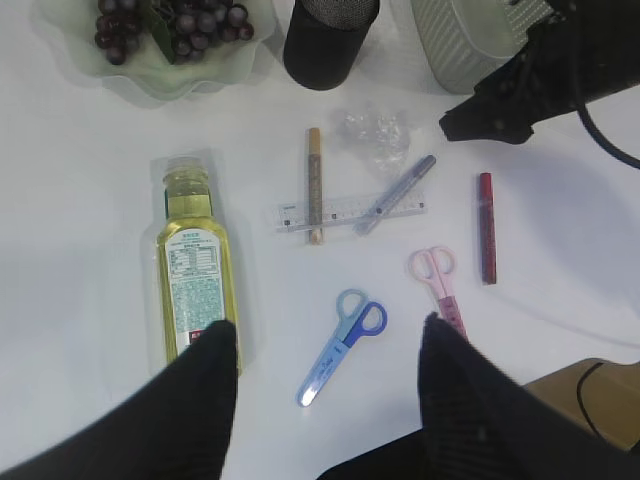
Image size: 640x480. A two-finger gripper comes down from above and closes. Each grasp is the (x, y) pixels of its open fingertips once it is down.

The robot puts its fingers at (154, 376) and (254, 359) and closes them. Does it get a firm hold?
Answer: No

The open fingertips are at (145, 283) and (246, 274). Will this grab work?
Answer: Yes

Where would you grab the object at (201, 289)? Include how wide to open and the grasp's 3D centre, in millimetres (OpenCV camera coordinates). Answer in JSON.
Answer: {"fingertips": [[145, 257], [239, 246]], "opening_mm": 81, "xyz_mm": [-114, 26, 441]}

